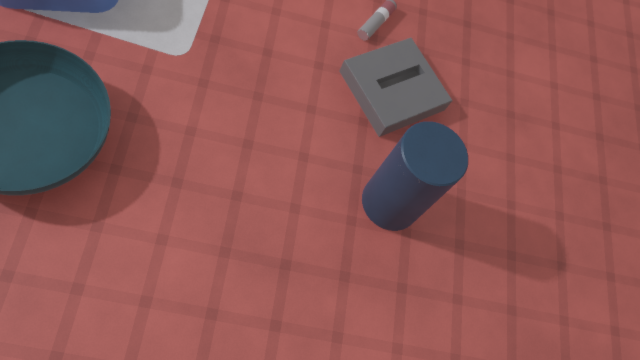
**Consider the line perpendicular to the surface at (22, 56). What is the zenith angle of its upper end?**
~66°

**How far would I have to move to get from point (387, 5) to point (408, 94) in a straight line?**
~9 centimeters

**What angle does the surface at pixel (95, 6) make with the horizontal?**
~90°

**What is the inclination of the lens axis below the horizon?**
~63°

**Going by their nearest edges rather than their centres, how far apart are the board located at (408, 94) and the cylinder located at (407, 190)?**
~3 centimeters

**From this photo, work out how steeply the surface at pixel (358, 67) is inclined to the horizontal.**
~0°

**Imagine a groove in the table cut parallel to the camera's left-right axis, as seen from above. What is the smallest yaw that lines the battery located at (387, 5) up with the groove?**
~54°

